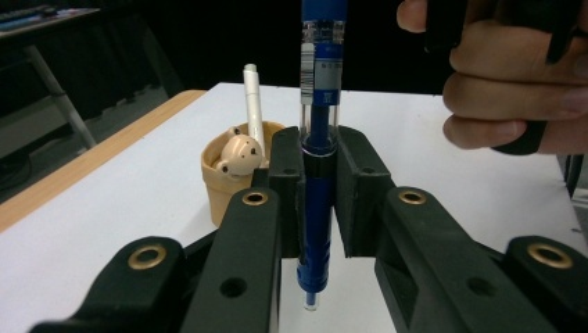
The point at column 74, row 128: less than 84 cm from camera?
nope
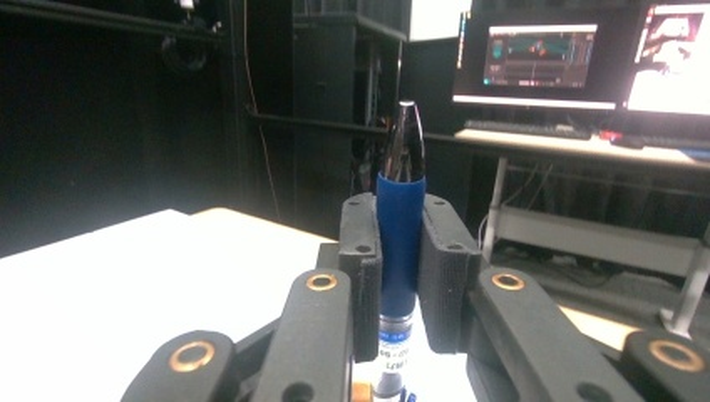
The point at column 302, row 25: less than 200 cm from camera?
yep
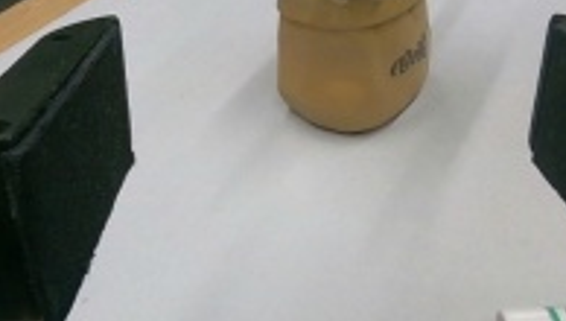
The point at column 156, row 21: less than 90 cm from camera?
yep
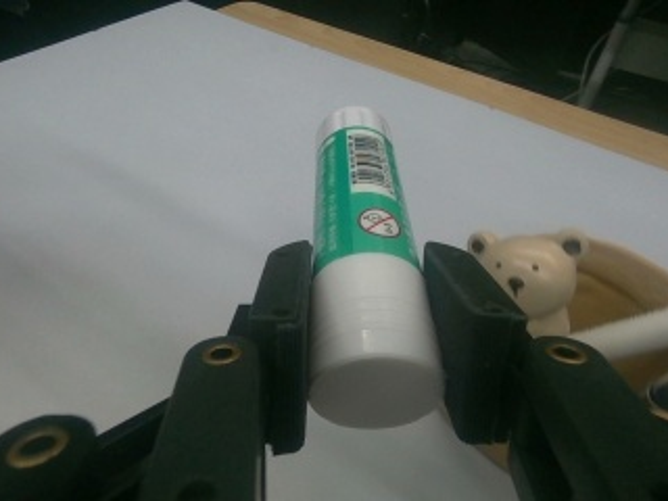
The point at column 201, row 46: less than 20 cm from camera?
nope
